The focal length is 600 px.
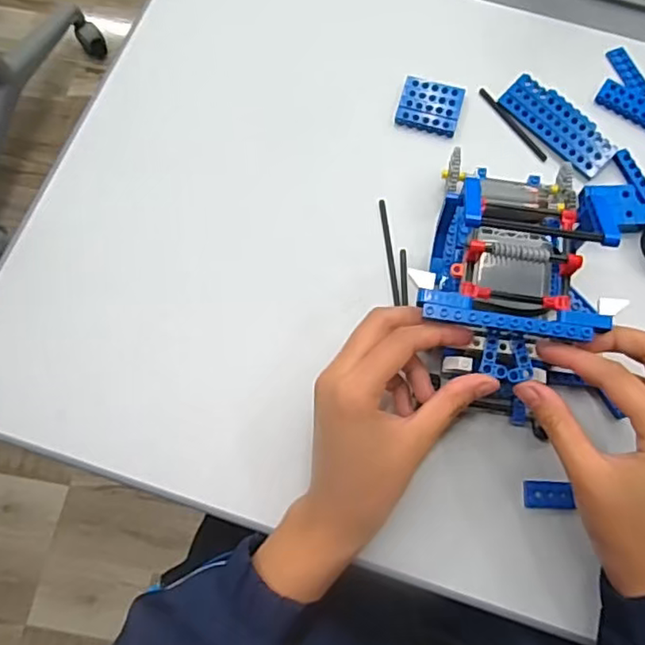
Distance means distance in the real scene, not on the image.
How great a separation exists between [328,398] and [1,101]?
952 millimetres

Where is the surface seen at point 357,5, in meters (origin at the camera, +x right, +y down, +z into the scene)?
(0.031, -0.266, 0.480)

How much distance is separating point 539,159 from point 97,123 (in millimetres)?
336

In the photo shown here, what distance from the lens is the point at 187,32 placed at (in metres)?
0.475

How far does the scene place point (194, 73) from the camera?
0.471 metres

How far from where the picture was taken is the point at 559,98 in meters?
0.433

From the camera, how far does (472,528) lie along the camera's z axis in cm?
38.1

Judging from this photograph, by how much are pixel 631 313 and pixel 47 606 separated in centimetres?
95.5

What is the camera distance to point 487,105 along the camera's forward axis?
447mm

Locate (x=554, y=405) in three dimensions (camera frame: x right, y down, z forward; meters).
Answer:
(0.132, 0.046, 0.330)

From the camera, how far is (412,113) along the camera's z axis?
44.7 centimetres

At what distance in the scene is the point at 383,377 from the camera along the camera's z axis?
32.4 centimetres

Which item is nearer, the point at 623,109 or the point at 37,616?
the point at 623,109

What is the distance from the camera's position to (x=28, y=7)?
49.80 inches

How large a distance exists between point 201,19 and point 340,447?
36.1cm

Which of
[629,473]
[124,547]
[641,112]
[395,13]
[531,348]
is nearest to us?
[629,473]

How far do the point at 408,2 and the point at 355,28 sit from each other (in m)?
0.052

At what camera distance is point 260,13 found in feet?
1.575

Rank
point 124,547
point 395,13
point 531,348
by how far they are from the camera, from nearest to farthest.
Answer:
point 531,348 < point 395,13 < point 124,547

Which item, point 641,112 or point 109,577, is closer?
point 641,112

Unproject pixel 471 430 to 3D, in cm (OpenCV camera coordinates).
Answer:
(10.1, 7.1, 39.5)

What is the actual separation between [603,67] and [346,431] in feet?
1.180

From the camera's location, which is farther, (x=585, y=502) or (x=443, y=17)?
(x=443, y=17)
